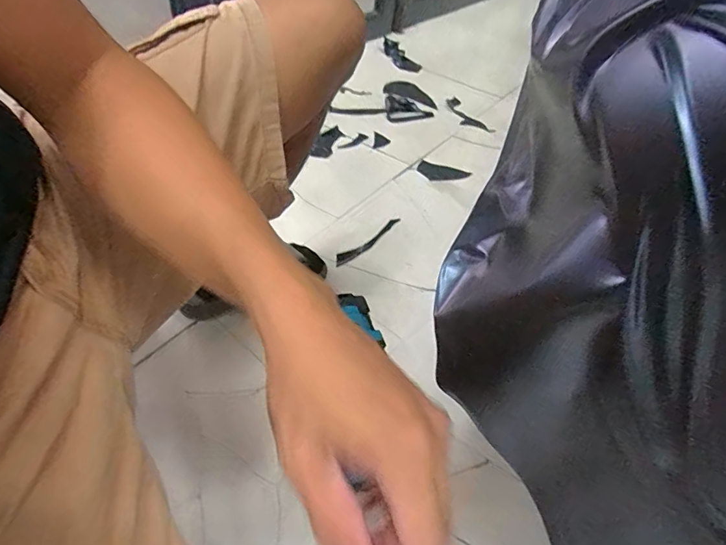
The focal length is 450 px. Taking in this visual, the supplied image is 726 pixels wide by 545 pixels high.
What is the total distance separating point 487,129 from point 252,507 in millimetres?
1212

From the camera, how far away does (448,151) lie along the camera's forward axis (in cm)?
126.5

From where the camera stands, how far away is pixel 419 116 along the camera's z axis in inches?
55.14

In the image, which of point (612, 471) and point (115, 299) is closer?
point (612, 471)

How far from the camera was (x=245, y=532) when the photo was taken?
520 mm

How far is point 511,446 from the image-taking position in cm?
21.9

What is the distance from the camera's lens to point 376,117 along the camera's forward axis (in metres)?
1.364

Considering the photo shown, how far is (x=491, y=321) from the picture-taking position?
0.683 feet

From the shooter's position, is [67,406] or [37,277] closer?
[37,277]

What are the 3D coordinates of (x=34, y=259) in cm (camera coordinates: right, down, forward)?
(-21.4, -0.8, 30.3)

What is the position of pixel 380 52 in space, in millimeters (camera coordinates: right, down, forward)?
(70, -839, 1761)

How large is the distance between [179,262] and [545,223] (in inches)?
7.64

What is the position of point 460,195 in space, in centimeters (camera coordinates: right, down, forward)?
(23.7, -18.5, 109.9)

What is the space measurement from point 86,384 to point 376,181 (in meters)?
0.871

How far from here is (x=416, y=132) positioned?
132.3 centimetres

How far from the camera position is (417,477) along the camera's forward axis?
163 mm

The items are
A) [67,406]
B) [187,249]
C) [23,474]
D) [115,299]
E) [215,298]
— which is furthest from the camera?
[215,298]

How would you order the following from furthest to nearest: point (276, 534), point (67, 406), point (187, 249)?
1. point (276, 534)
2. point (67, 406)
3. point (187, 249)

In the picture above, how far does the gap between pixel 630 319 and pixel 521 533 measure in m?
0.511

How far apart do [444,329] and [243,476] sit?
17.57 inches

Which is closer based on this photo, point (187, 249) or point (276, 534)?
point (187, 249)

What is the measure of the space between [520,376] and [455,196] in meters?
0.933

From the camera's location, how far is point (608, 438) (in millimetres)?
178
